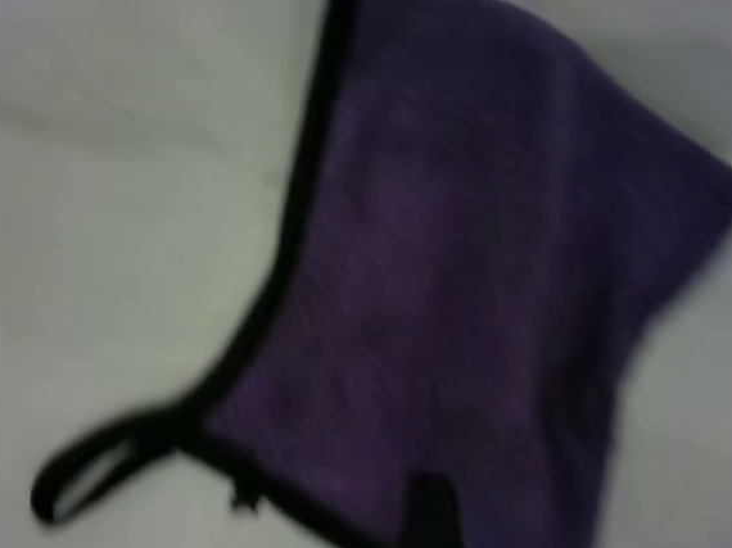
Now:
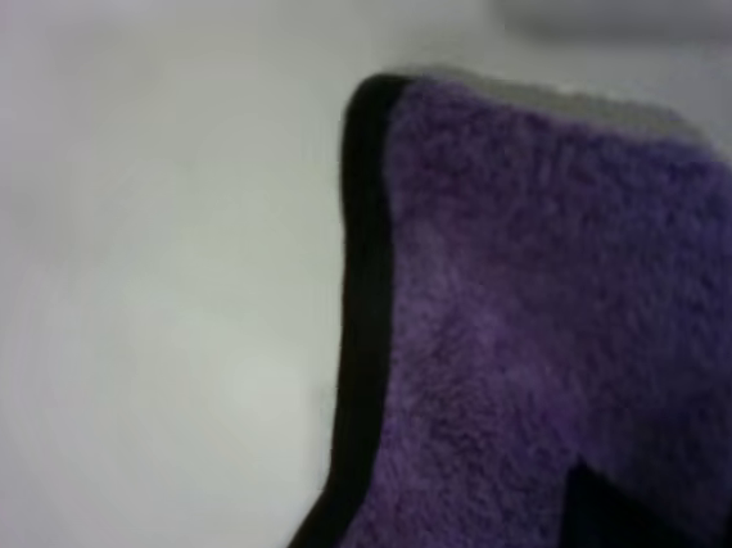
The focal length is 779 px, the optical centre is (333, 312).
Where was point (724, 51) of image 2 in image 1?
out of view
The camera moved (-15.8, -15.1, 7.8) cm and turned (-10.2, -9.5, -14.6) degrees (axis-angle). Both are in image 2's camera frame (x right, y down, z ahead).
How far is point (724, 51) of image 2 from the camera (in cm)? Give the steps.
Match in image 1: out of view, so can't triangulate
Estimated depth ≈ 11.0 cm
